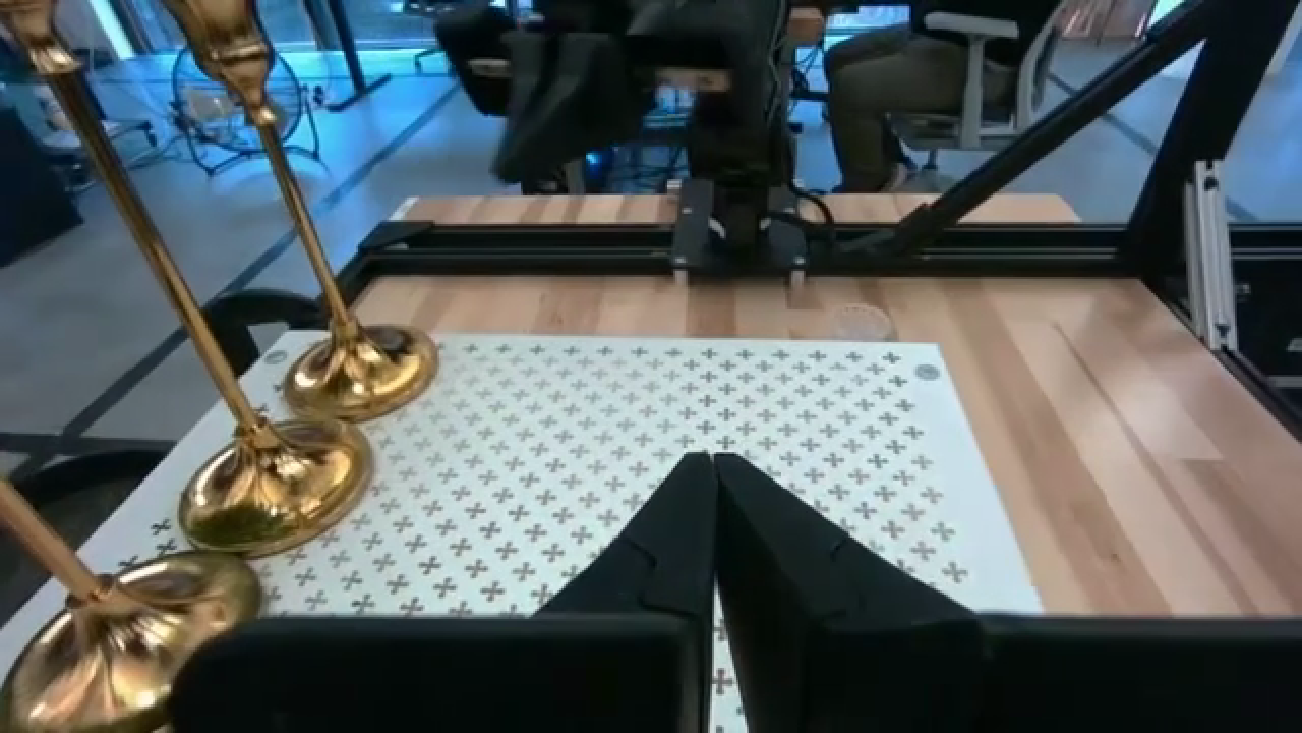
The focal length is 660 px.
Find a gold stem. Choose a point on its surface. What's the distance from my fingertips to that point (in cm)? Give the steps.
Where the fingertips would meet: pixel (716, 488), depth ≈ 11.0 cm
Gold stem: pixel (66, 90), depth ≈ 16.9 cm
Forward = object depth - fingertip depth = 16.9 - 11.0 = 5.9 cm
Right of the fingertips ≈ -16.3 cm
Down from the fingertips ≈ -9.2 cm
Total distance = √(forward² + right² + down²) = √(5.9² + (-16.3)² + (-9.2)²) = 19.6 cm
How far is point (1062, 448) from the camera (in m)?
0.453
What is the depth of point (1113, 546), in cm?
38.7
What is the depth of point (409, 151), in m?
3.481
